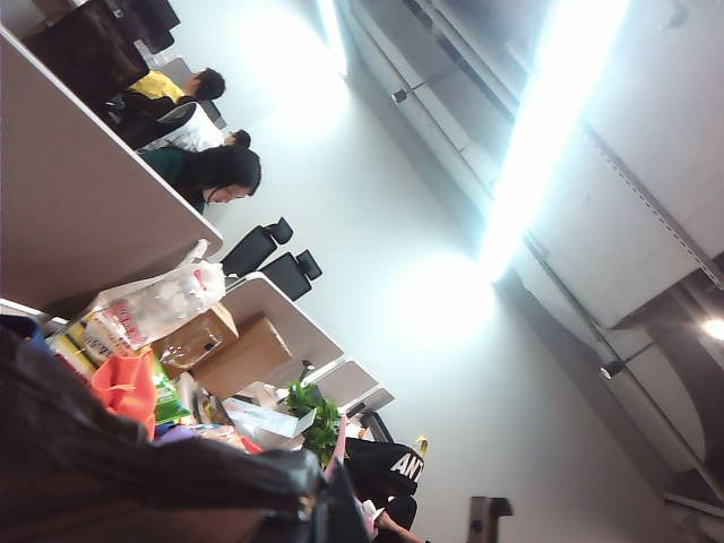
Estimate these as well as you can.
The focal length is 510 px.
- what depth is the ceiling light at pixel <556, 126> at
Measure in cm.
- 300.7 cm
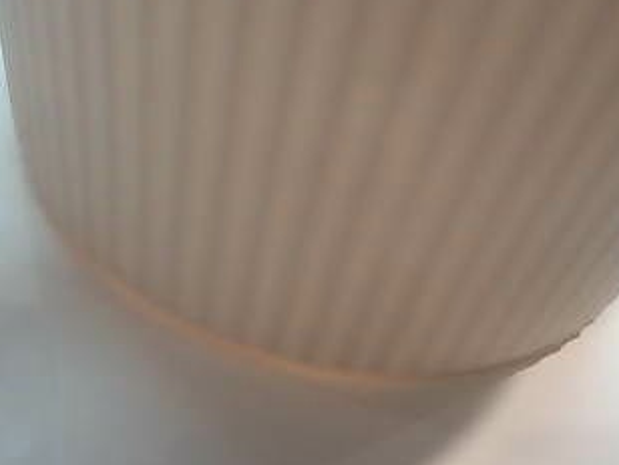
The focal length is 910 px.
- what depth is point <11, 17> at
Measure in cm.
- 19.2 cm
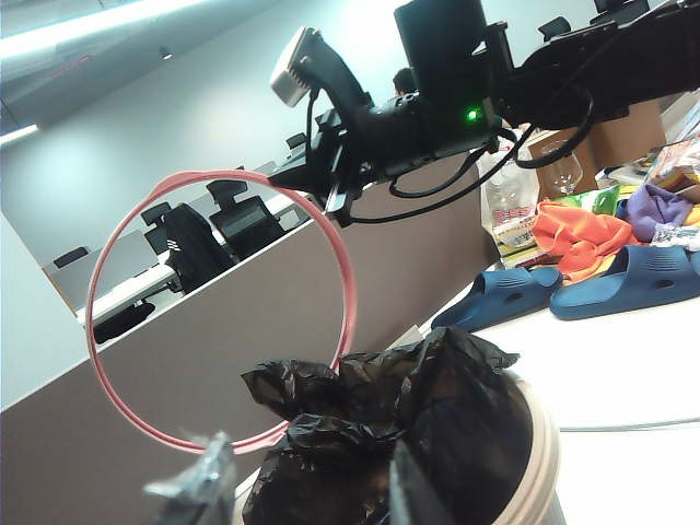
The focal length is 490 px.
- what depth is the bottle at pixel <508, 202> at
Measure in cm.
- 110.5 cm
